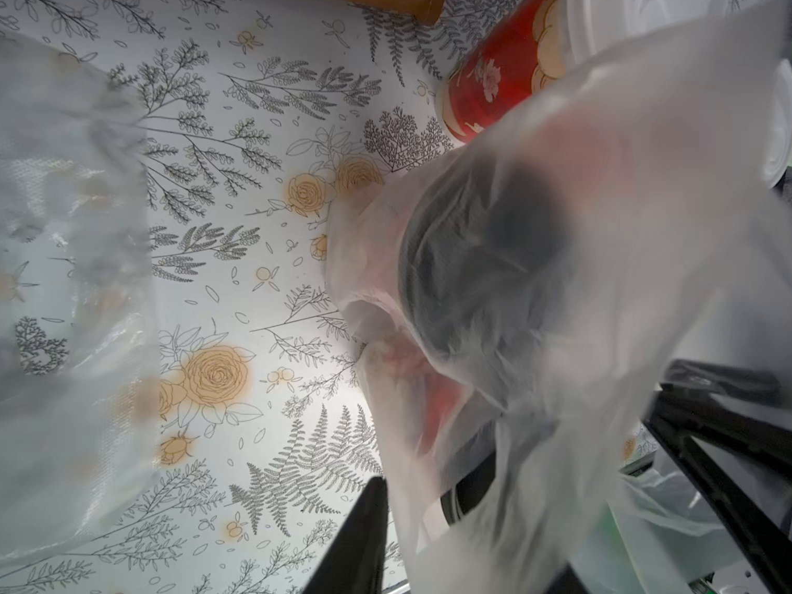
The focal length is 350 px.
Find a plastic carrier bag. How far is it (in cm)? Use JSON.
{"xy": [44, 409], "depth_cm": 21.8}
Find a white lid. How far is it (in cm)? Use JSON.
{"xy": [784, 116], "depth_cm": 21.5}
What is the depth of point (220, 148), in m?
0.238
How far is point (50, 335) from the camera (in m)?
0.214
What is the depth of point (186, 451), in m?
0.258
